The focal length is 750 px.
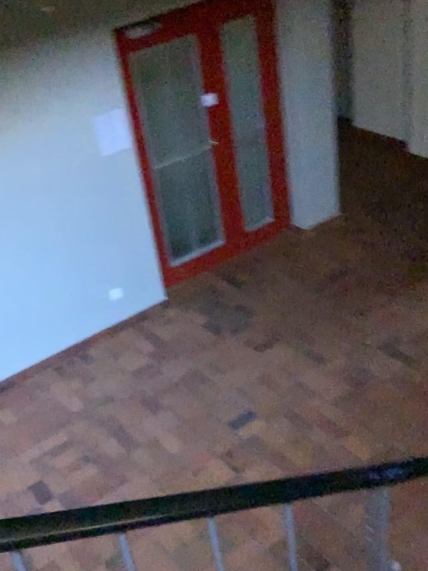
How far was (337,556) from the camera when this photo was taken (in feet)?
12.7

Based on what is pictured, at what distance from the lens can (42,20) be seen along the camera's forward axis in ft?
14.9

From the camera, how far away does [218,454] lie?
15.1ft

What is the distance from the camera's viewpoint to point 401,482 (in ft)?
13.9

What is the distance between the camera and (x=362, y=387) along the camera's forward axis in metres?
4.98

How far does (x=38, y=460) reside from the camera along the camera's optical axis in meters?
4.74

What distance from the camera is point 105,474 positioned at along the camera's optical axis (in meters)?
4.54

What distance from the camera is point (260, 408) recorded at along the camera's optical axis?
4.91 metres

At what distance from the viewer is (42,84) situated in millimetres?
4692

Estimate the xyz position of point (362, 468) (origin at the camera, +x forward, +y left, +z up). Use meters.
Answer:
(4.35, -0.85, -1.05)
